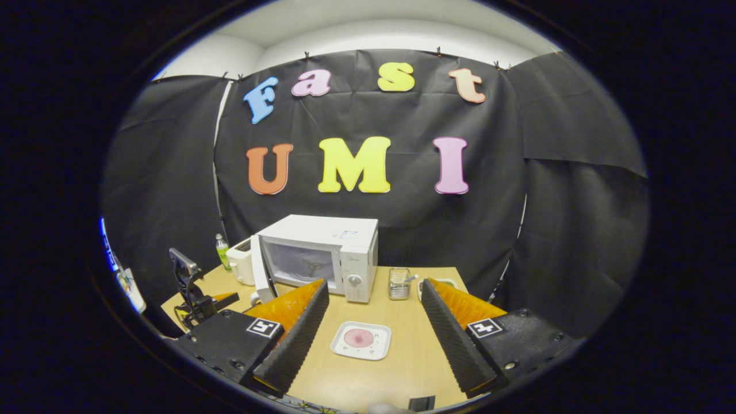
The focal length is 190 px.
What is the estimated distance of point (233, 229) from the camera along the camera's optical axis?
85.3cm

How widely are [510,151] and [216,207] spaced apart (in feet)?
5.326

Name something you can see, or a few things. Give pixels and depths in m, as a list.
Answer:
- plate (361, 339): 0.401 m
- microwave (339, 247): 0.538 m

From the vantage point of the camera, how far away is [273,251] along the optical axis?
0.635 m

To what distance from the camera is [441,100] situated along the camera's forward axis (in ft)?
2.328

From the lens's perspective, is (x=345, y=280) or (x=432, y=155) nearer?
(x=345, y=280)

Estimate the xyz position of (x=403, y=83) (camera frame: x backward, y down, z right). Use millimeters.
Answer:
(-717, -748, 175)

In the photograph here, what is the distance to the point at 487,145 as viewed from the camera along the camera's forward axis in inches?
28.32

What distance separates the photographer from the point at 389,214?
893mm

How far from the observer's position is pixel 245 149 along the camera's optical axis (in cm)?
80.2

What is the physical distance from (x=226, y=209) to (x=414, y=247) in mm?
1087

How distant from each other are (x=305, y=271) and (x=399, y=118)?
89.9 centimetres

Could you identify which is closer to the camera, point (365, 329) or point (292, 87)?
point (365, 329)

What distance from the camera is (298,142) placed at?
0.860 meters

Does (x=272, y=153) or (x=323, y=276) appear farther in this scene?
(x=272, y=153)

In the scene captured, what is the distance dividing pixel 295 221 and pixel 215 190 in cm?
58.5

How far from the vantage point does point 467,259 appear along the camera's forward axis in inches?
34.61

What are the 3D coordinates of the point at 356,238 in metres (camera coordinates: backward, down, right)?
(-0.587, 0.098, -0.040)
